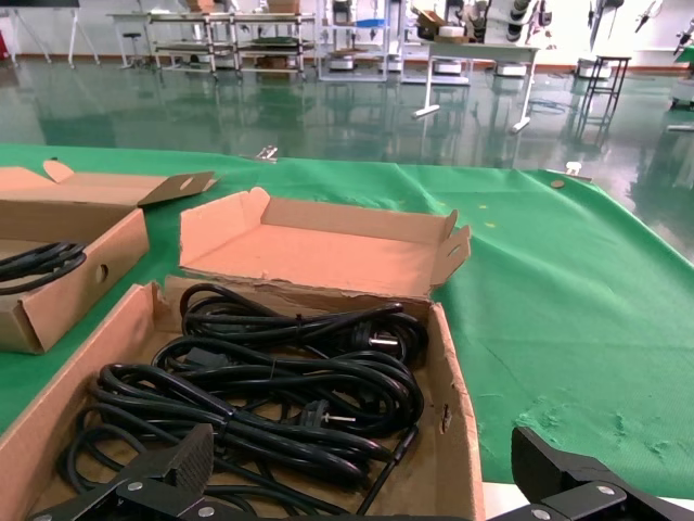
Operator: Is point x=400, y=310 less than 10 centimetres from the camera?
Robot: No
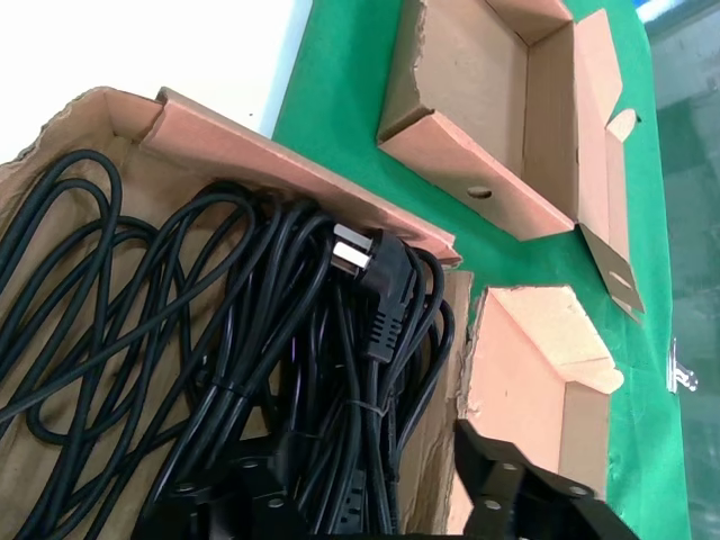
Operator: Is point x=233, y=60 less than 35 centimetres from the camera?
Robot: Yes
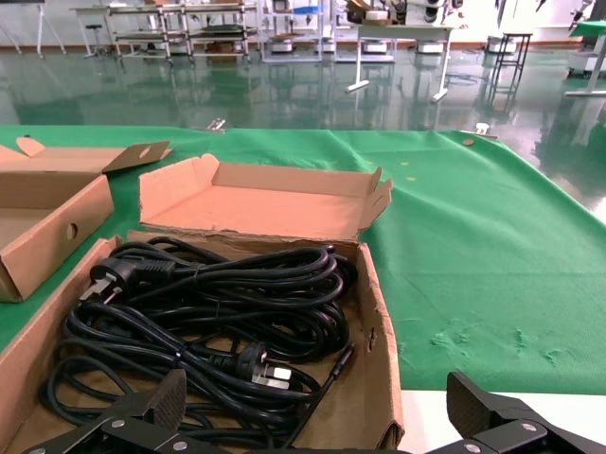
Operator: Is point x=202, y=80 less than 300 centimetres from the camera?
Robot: No
